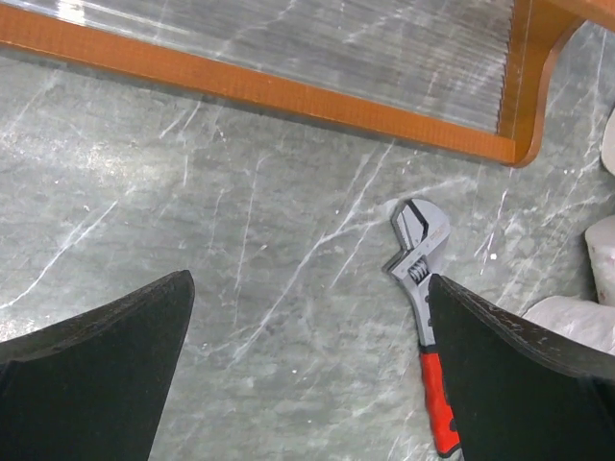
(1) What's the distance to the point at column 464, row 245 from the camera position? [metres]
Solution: 0.364 m
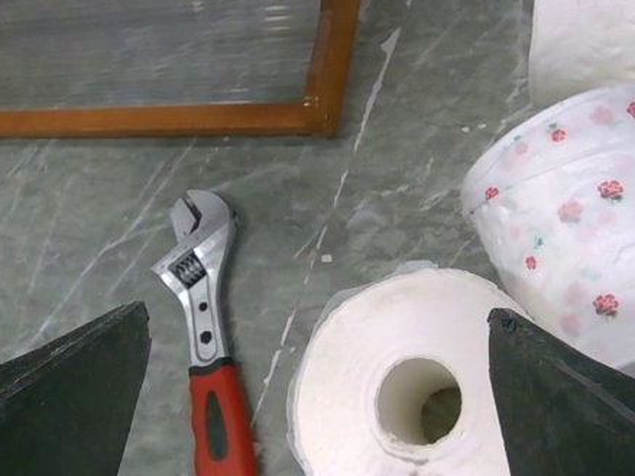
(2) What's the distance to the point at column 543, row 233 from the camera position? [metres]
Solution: 0.270 m
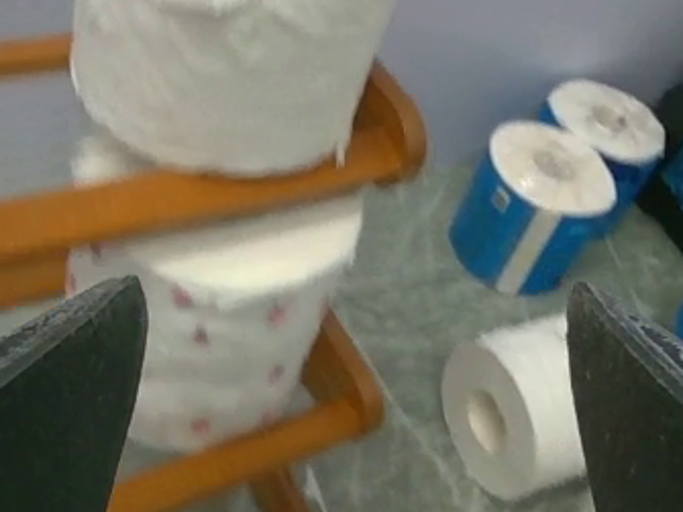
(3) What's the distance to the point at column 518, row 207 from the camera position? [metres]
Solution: 0.679 m
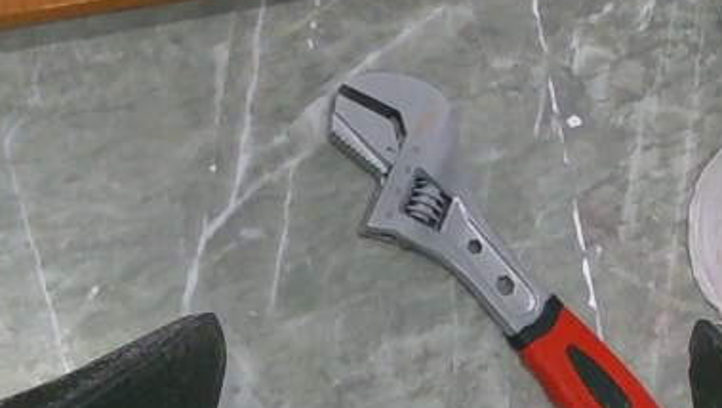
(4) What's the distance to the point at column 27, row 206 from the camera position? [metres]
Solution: 0.308 m
